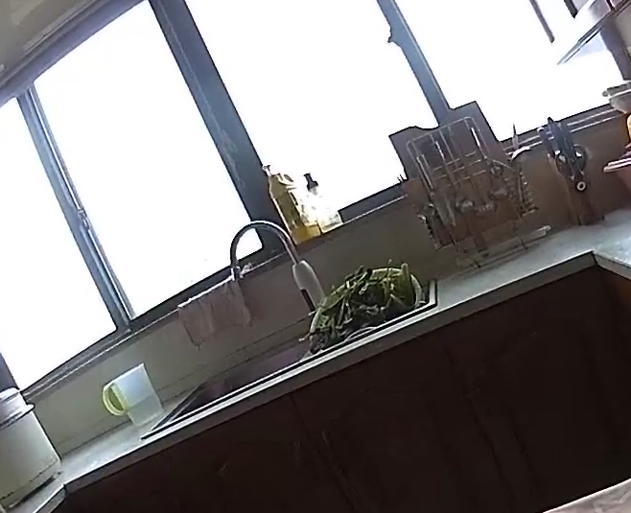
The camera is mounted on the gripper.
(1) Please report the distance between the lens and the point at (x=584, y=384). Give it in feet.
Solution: Roughly 3.8 ft
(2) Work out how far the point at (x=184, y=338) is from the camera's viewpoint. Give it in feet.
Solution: Roughly 6.3 ft
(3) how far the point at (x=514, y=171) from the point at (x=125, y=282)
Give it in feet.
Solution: Roughly 4.8 ft
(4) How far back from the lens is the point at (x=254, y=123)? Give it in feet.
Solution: Roughly 6.7 ft
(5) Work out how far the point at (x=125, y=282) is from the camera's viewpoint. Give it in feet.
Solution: Roughly 7.2 ft
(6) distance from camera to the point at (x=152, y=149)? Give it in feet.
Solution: Roughly 7.0 ft
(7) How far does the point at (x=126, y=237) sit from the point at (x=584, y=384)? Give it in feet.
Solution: Roughly 5.5 ft
